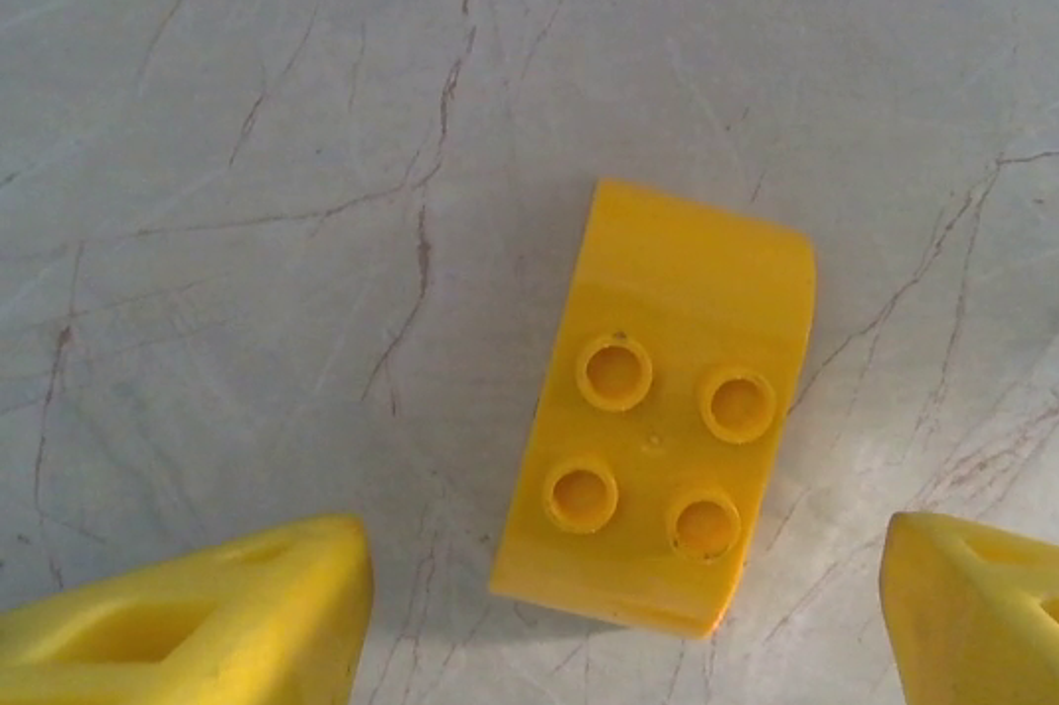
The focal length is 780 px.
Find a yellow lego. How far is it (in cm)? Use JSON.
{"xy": [682, 338], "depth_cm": 9.8}
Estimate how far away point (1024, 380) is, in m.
0.122
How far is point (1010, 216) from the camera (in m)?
0.120
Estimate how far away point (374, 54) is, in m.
0.113
